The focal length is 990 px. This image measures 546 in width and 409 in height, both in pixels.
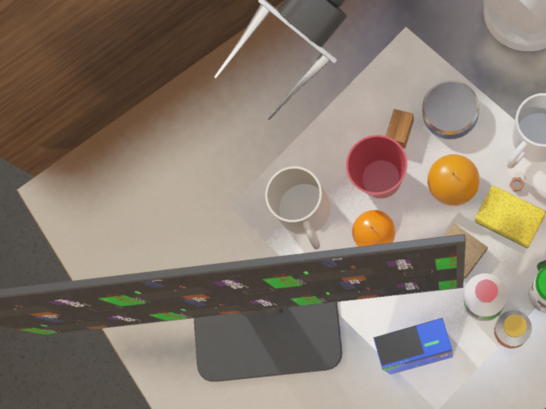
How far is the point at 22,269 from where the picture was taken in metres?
2.494

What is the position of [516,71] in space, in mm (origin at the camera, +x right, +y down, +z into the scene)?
(372, -203, 1503)

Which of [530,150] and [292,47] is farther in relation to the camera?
[292,47]

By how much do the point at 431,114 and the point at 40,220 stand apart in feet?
2.101

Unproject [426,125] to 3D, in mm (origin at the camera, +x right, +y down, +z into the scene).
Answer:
(233, -120, 1491)

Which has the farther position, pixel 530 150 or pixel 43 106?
pixel 43 106

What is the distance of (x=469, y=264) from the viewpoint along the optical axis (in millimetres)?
1432

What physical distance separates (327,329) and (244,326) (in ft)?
0.415

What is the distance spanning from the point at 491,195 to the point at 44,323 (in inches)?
25.74

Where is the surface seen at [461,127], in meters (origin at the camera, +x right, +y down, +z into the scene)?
(0.280, -0.114, 1.463)

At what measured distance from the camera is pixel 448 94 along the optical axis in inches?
58.14

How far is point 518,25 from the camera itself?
1.438m

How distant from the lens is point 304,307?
4.839 feet

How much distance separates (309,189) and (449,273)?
0.409 m

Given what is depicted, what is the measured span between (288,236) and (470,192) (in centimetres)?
28.4

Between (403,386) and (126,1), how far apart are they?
0.713 m

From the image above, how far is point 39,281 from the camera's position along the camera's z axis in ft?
8.134

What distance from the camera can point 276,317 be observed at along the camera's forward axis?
58.24 inches

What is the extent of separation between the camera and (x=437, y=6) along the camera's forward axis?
60.93 inches

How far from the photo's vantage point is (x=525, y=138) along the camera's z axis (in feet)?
4.548
